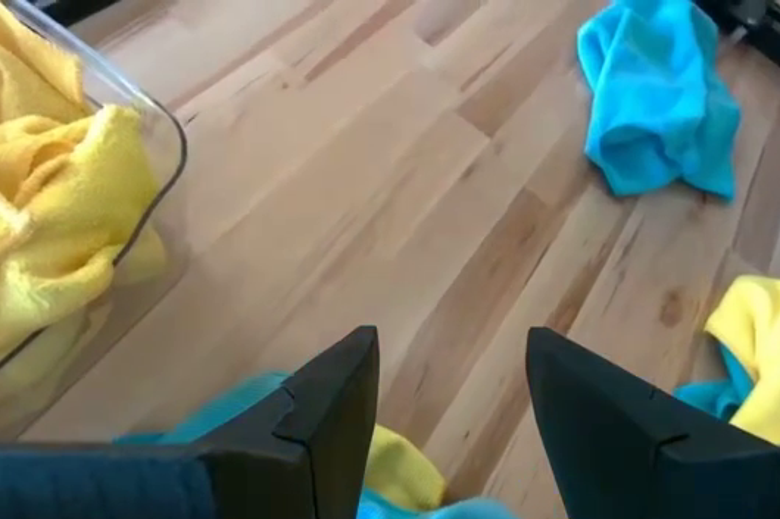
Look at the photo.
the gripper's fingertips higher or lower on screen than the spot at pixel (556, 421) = higher
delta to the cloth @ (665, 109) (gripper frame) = right: 8 in, up: 2 in and forward: 14 in
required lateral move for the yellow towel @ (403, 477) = left
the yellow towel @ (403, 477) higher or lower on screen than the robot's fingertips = lower
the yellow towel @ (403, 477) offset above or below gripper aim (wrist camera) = down: 6 in
